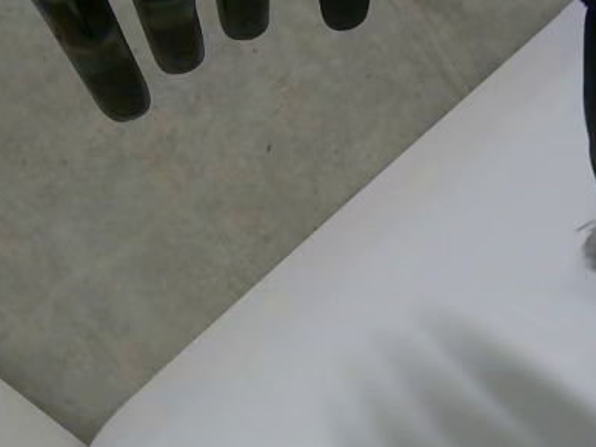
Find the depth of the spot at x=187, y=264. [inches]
25.8 inches

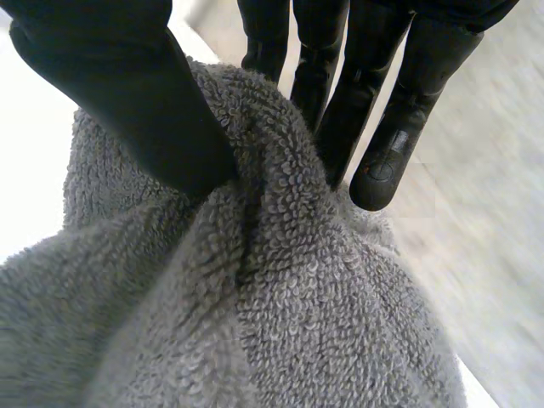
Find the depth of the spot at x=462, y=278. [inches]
22.2 inches

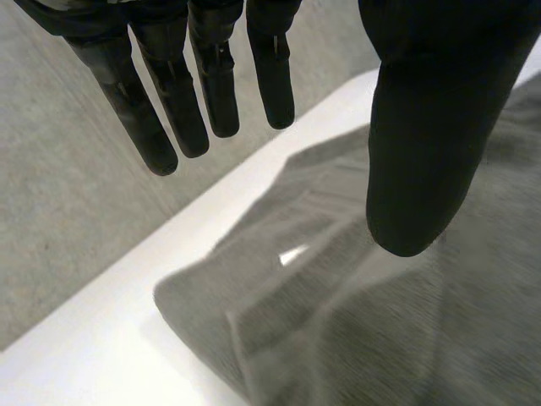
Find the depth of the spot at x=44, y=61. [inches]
22.1 inches

